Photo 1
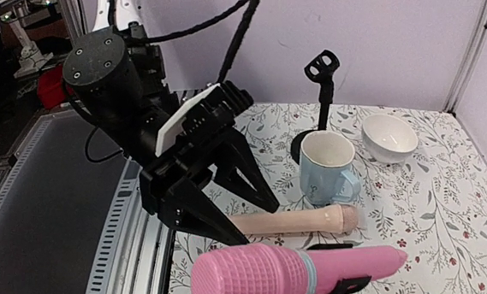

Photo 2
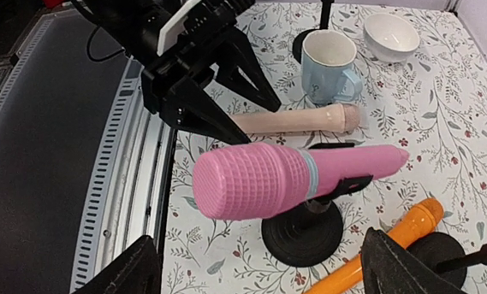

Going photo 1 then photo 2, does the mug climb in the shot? Yes
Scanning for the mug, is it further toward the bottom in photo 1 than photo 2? Yes
